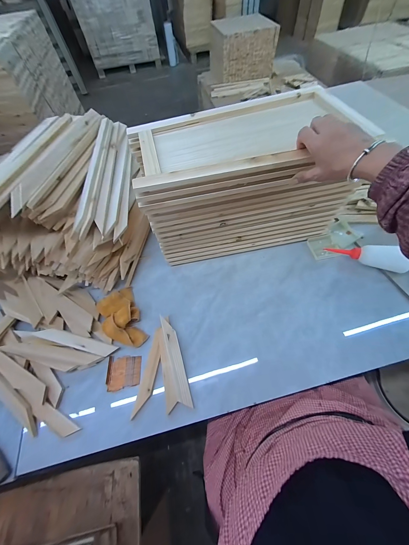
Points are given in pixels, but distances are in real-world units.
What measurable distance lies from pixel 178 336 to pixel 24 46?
1746 millimetres

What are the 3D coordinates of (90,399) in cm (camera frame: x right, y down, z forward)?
(-23.6, 26.3, 43.1)

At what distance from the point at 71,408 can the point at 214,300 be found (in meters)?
0.379

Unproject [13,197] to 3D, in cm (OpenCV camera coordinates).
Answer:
(-38.6, -15.2, 42.0)

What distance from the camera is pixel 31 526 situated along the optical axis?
1.678ft

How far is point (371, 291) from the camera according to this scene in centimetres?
51.7

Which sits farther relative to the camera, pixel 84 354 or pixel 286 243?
pixel 286 243

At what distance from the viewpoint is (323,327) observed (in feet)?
1.575

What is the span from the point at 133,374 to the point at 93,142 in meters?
0.610

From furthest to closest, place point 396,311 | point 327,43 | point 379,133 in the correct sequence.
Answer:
point 327,43 → point 396,311 → point 379,133

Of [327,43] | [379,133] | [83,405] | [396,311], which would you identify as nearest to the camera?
[379,133]

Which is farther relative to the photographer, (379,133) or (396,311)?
(396,311)

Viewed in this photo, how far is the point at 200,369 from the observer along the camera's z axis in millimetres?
449

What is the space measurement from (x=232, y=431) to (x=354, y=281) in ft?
1.500

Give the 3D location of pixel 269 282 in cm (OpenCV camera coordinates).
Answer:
(17.1, 2.6, 54.1)

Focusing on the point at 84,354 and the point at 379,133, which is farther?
the point at 84,354

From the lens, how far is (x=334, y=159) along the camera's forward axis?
30.3 cm

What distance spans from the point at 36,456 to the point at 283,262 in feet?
2.225

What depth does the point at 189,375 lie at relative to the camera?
43.9 cm

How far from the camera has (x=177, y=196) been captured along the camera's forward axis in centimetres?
38.4

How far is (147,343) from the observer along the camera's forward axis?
19.16 inches

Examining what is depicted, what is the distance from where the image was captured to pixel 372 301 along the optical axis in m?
0.507

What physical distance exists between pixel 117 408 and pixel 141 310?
0.209 metres
